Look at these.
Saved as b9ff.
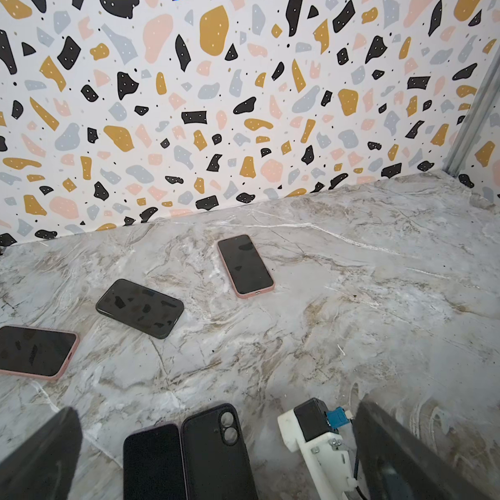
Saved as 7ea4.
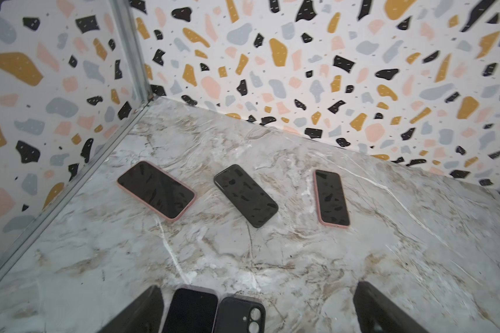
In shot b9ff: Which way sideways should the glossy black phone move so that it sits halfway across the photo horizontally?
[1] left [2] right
[2]

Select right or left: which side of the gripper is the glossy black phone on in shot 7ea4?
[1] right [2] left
[1]

